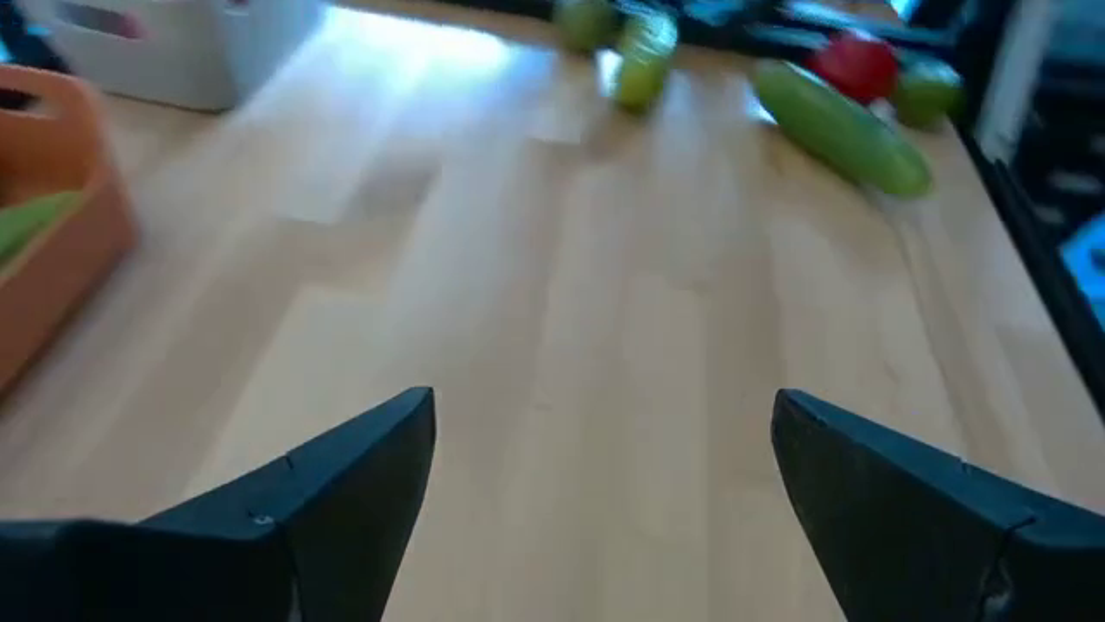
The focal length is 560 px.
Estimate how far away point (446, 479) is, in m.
0.261
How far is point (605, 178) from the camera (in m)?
0.400
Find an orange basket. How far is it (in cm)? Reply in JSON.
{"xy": [56, 152], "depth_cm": 32.1}
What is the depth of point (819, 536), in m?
0.091
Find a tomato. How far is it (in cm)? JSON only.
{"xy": [853, 63], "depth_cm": 44.6}
